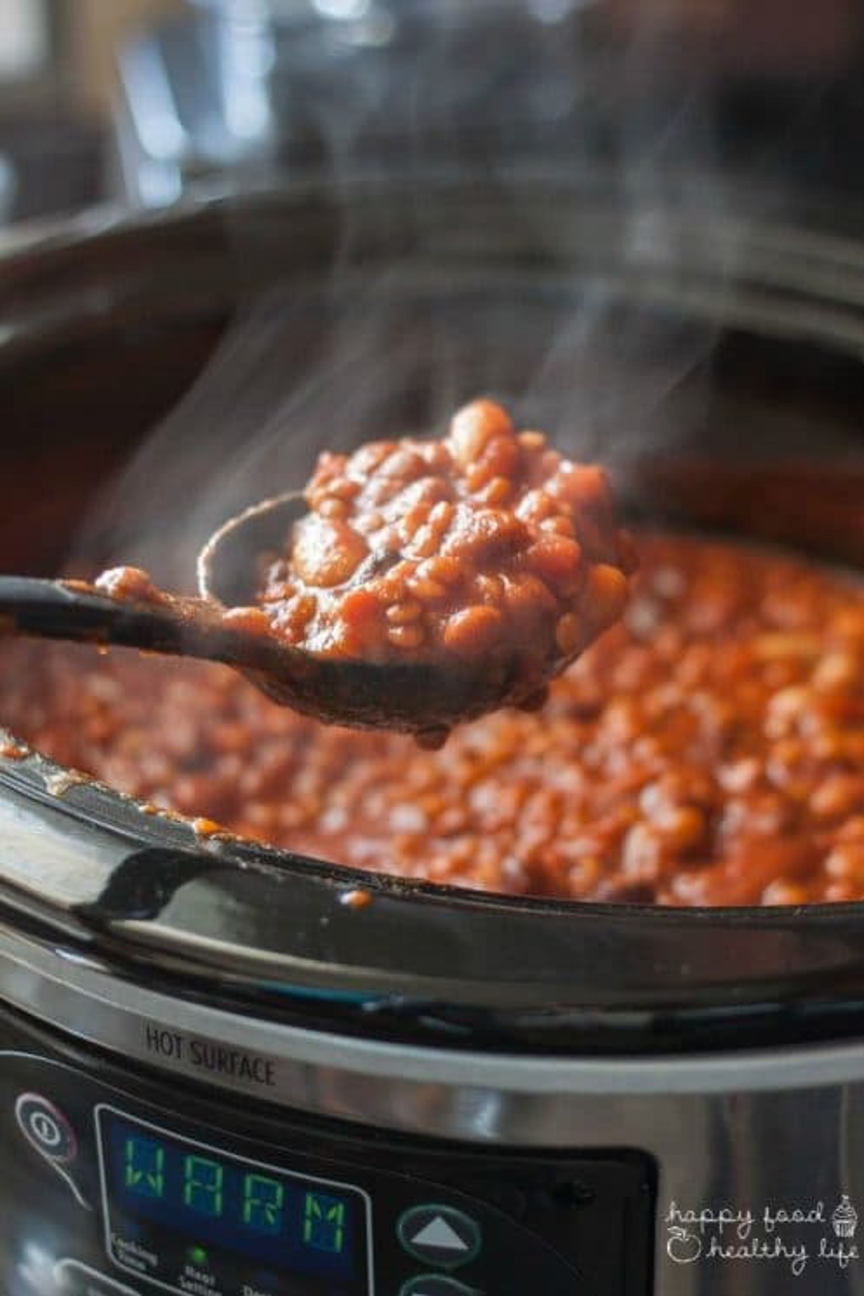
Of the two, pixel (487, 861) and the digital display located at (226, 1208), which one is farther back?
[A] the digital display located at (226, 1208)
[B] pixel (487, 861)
B

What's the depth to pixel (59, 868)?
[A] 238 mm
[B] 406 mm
B

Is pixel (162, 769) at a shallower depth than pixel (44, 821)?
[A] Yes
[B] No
B

